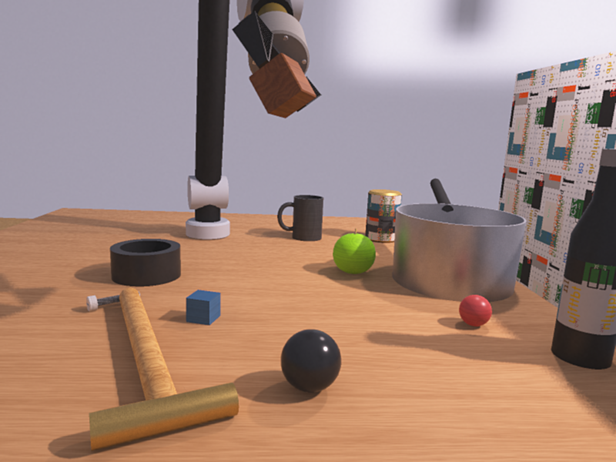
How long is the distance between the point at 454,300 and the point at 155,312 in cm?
42.1

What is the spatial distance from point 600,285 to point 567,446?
0.184 meters

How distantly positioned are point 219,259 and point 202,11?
443 millimetres

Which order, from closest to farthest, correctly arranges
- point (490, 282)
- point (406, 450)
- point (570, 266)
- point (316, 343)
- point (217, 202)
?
point (406, 450)
point (316, 343)
point (570, 266)
point (490, 282)
point (217, 202)

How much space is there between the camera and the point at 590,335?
485 mm

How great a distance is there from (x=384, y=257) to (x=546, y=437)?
1.751ft

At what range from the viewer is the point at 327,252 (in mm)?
909

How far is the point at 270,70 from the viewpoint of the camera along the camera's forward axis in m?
0.454

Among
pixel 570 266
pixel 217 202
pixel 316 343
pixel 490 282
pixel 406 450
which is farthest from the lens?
pixel 217 202

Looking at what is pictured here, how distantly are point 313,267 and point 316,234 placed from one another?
0.651 ft

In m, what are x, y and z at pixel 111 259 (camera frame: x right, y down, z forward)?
(-0.296, 0.042, 0.691)

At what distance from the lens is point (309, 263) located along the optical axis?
831 millimetres

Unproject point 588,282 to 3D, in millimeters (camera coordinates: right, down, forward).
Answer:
(293, 54, 478)

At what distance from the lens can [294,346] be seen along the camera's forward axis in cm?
40.9

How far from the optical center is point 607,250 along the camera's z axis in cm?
46.4

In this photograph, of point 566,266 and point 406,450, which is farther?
point 566,266

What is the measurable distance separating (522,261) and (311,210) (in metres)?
0.599

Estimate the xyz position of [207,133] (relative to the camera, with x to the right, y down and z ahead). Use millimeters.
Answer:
(-198, -192, 904)

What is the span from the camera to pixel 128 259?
669 millimetres

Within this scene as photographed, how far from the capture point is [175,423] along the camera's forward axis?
353 millimetres

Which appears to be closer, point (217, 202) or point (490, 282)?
point (490, 282)

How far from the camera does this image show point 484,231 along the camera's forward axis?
2.121 ft

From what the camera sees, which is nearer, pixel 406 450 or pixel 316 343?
pixel 406 450
